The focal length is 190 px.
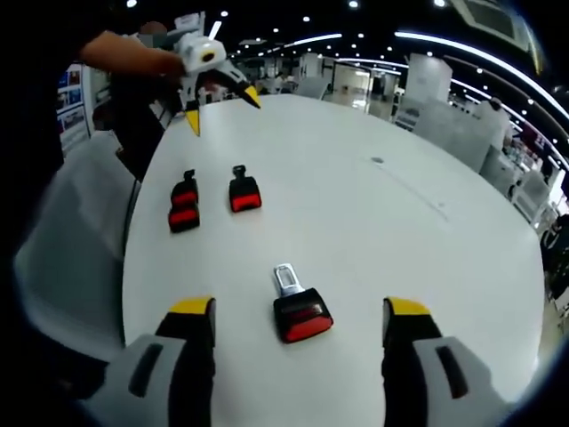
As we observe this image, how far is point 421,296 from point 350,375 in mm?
139

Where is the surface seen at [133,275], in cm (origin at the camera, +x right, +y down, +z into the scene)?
(-22.7, 8.2, 19.4)

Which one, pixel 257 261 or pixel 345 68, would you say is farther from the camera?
pixel 345 68

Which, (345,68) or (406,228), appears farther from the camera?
(345,68)

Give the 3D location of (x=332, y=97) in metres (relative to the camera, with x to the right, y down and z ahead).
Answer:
(1.306, -3.718, 4.782)

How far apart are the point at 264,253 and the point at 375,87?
6.15m

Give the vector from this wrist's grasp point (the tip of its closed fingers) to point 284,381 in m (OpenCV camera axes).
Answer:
(-0.010, 0.091, 0.003)

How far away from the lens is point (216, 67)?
0.24 m

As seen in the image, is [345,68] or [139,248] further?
[345,68]

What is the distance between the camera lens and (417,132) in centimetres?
76.2

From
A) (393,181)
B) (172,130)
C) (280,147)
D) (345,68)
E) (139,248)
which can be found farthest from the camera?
(345,68)

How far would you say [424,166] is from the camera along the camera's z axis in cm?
47.9

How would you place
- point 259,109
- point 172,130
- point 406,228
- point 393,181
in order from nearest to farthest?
point 406,228
point 393,181
point 172,130
point 259,109

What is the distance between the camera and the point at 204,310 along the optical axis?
7.6 cm

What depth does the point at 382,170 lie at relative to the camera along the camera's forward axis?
42.6 centimetres

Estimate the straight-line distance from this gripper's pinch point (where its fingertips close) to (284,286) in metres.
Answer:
0.08

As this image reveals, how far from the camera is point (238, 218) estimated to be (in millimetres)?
285

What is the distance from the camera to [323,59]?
4159mm

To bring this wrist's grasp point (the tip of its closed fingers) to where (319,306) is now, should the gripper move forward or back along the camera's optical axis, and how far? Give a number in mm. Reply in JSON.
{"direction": "forward", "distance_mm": 34}

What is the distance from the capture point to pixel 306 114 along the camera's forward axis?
2.715ft

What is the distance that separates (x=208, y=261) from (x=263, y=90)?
5.39 meters

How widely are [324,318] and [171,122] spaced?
1.29 metres

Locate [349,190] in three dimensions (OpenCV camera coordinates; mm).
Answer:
(115, -55, 349)

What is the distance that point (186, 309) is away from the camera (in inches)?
2.91

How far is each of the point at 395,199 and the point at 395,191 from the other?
0.03 m

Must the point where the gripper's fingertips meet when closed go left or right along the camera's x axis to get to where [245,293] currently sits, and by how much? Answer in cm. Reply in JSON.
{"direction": "left", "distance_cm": 5.4}

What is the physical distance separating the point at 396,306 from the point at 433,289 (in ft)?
0.65
